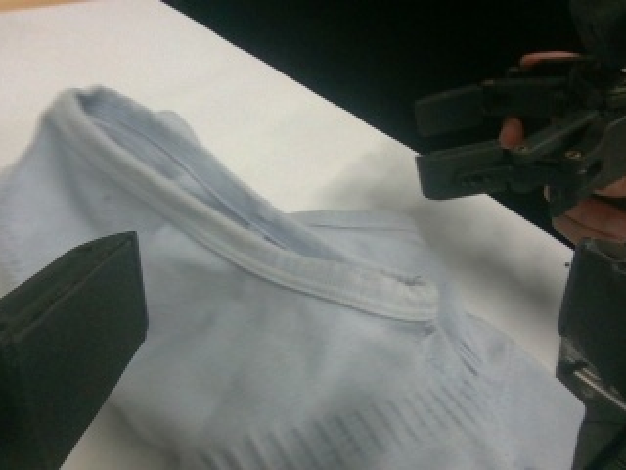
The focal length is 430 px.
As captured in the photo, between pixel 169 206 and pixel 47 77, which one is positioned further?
pixel 47 77

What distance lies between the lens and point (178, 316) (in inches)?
6.03

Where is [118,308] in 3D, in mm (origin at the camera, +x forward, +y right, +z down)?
(79, -36, 14)

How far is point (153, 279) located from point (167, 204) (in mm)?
29

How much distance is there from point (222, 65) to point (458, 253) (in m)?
0.271

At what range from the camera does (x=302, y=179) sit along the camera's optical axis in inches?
12.52

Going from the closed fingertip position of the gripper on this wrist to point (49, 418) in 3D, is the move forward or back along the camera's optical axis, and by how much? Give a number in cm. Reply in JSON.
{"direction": "back", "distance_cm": 5.2}

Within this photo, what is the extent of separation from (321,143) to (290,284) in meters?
0.225

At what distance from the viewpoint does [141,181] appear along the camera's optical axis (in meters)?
0.168

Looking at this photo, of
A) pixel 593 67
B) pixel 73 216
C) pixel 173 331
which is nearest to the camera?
pixel 173 331

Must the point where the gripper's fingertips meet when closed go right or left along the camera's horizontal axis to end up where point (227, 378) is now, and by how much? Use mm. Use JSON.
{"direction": "left", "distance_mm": 37}

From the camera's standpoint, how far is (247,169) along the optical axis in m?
0.306

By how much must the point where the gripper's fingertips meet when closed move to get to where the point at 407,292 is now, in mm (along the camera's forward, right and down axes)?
(44, 25, 14)

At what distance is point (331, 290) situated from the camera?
5.88 inches

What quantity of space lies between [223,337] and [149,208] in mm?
62

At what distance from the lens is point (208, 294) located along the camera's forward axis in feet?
0.509

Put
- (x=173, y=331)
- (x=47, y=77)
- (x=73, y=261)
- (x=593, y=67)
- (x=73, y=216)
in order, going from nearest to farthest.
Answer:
(x=73, y=261), (x=173, y=331), (x=73, y=216), (x=593, y=67), (x=47, y=77)

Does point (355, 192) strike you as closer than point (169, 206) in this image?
No

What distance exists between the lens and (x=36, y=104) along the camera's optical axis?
289mm

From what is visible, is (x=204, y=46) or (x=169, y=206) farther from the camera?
(x=204, y=46)

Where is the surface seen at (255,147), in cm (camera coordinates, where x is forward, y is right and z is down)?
(32.7, -4.4, -6.7)

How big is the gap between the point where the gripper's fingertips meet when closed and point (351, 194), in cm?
21.3

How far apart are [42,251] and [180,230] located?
6.3 cm

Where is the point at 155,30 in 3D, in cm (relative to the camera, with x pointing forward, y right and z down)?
(40.8, -15.2, -19.7)

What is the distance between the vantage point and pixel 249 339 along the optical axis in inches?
5.70

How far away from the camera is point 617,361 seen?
0.244ft

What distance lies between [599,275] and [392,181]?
0.278 meters
